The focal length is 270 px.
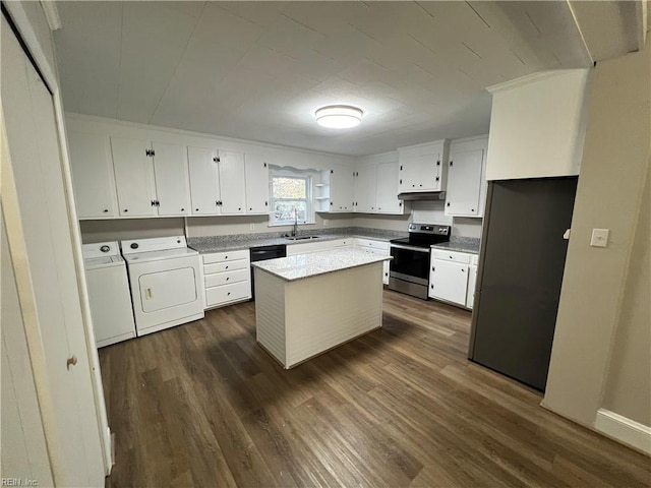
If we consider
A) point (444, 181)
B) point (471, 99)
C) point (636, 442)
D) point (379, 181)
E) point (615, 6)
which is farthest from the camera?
point (379, 181)

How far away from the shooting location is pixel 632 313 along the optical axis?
165 centimetres

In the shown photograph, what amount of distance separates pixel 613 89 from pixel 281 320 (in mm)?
2734

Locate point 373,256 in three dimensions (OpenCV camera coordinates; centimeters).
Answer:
(54, 14, 297)

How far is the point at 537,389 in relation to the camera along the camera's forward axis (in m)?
2.13

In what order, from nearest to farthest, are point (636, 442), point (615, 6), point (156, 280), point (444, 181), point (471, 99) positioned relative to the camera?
point (615, 6) < point (636, 442) < point (471, 99) < point (156, 280) < point (444, 181)

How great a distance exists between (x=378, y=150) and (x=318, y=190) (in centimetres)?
133

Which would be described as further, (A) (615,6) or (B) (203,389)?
(B) (203,389)

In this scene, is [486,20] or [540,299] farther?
[540,299]

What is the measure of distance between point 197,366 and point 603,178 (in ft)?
10.9

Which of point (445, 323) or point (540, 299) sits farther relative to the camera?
point (445, 323)

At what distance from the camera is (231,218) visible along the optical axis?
13.8 feet

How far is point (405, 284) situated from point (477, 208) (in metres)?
1.53

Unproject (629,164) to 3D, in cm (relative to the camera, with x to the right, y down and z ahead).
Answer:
(176, -46, 154)

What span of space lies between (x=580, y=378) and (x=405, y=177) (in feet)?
10.8

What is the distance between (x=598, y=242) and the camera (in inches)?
65.4

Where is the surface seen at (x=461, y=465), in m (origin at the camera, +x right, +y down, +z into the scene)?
(0.79, 1.28, 1.54)

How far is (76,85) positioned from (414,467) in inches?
140

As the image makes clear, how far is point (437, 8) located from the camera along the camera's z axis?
1.26 m

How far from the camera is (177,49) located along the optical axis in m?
1.60

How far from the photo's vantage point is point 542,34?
1447 mm

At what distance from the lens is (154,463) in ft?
5.03

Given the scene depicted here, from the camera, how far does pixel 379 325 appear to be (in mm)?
3148
